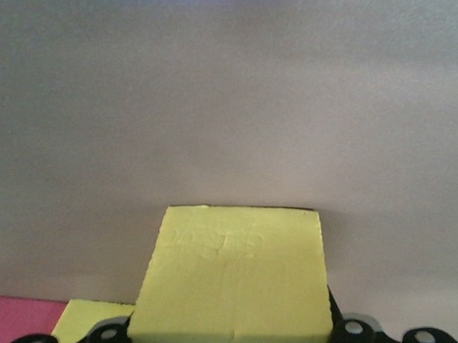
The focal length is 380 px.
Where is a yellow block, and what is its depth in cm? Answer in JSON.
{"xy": [232, 306], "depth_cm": 11.1}
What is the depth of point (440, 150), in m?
0.15
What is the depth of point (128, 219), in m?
0.16
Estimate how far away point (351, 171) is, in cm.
15.0
